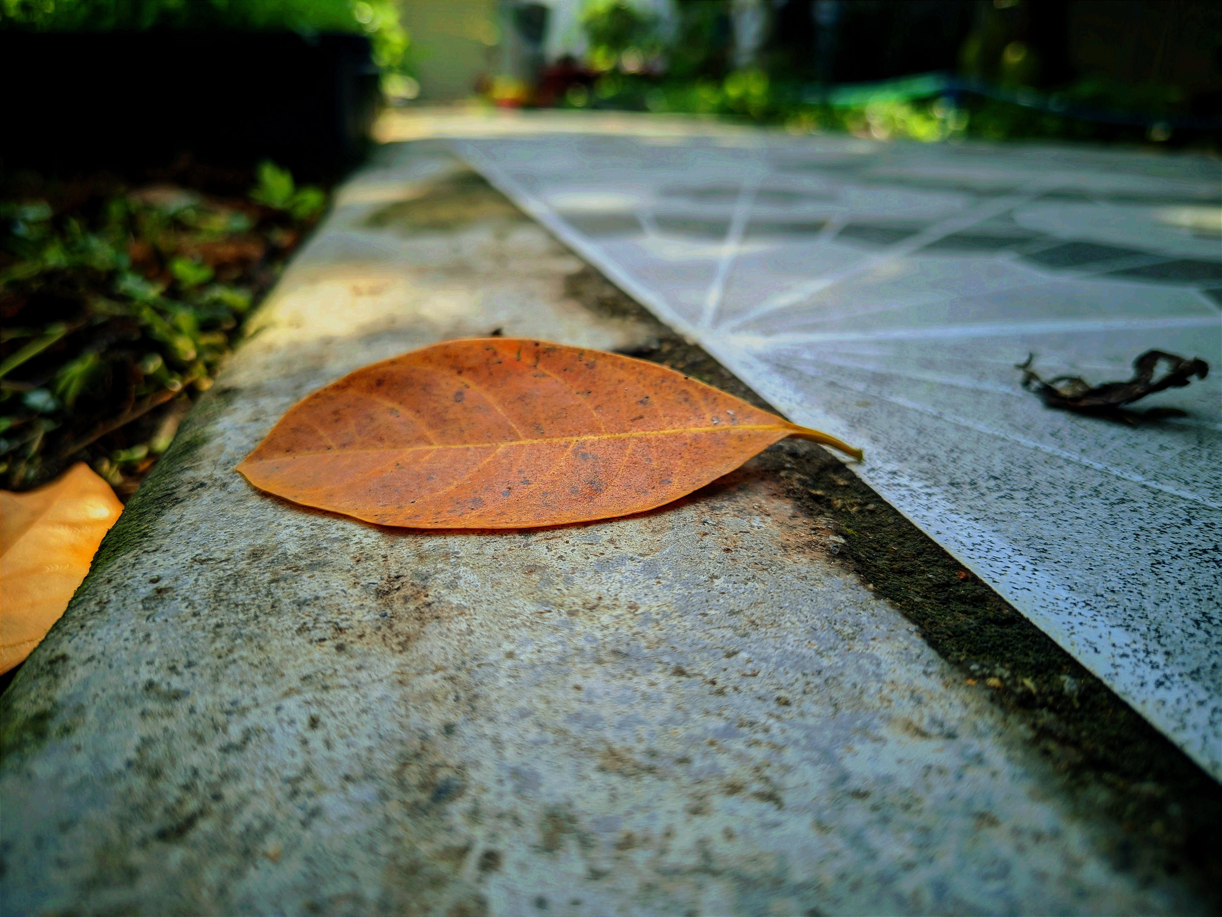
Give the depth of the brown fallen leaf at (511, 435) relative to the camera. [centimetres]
18
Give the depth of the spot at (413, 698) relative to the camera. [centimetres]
13
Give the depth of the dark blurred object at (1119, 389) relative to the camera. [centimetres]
21
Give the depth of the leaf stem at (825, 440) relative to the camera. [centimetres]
18
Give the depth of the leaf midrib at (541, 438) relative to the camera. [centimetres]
18
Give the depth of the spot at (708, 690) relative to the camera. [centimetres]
14
